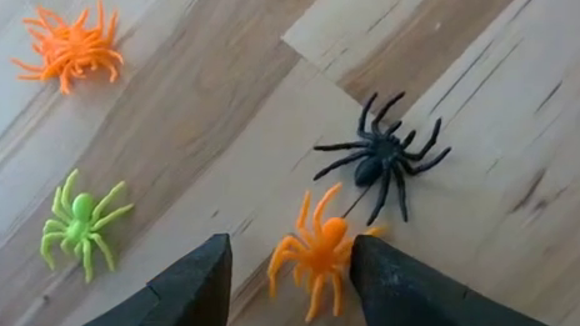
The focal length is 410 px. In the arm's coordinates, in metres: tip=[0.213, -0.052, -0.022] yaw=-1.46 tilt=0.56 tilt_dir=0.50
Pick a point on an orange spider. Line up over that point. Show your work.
Orange spider: at (321, 250)
Going straight down, the gripper lands at: (302, 256)
Offset right in the image ≈ 0.005 m
Offset up in the image ≈ 0.001 m
Image right, in the arm's axes = (cos(yaw), sin(yaw)) = (cos(-1.46), sin(-1.46)) = (0.111, -0.994)
Image up, in the arm's axes = (-sin(yaw), cos(yaw)) = (0.994, 0.111)
Move = offset right × image right + offset up × image up = 0.005 × (0.111, -0.994) + 0.001 × (0.994, 0.111) = (0.002, -0.005) m
New position = tip + move = (0.213, -0.052) + (0.002, -0.005) = (0.215, -0.057) m
Length of the move = √(0.002² + (-0.005)²) = 0.005 m
Lined up already (within 0.02 m)? 0.005 < 0.02, so yes
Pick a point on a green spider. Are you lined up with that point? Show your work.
Green spider: at (75, 230)
Going straight down, the gripper lands at: (302, 256)
Offset right in the image ≈ -0.073 m
Offset up in the image ≈ 0.008 m
Image right, in the arm's axes = (cos(yaw), sin(yaw)) = (cos(-1.46), sin(-1.46)) = (0.111, -0.994)
Image up, in the arm's axes = (-sin(yaw), cos(yaw)) = (0.994, 0.111)
Move = offset right × image right + offset up × image up = -0.073 × (0.111, -0.994) + 0.008 × (0.994, 0.111) = (0.000, 0.073) m
New position = tip + move = (0.213, -0.052) + (0.000, 0.073) = (0.213, 0.021) m
Length of the move = √(0.000² + 0.073²) = 0.073 m
Lined up (within 0.02 m)? 0.073 ≥ 0.02, so no
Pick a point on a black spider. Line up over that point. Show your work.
Black spider: at (389, 158)
Going straight down, the gripper lands at: (302, 256)
Offset right in the image ≈ 0.023 m
Offset up in the image ≈ 0.026 m
Image right, in the arm's axes = (cos(yaw), sin(yaw)) = (cos(-1.46), sin(-1.46)) = (0.111, -0.994)
Image up, in the arm's axes = (-sin(yaw), cos(yaw)) = (0.994, 0.111)
Move = offset right × image right + offset up × image up = 0.023 × (0.111, -0.994) + 0.026 × (0.994, 0.111) = (0.028, -0.020) m
New position = tip + move = (0.213, -0.052) + (0.028, -0.020) = (0.241, -0.072) m
Length of the move = √(0.028² + (-0.020)²) = 0.034 m
Lined up already (within 0.02 m)? 0.034 ≥ 0.02, so no
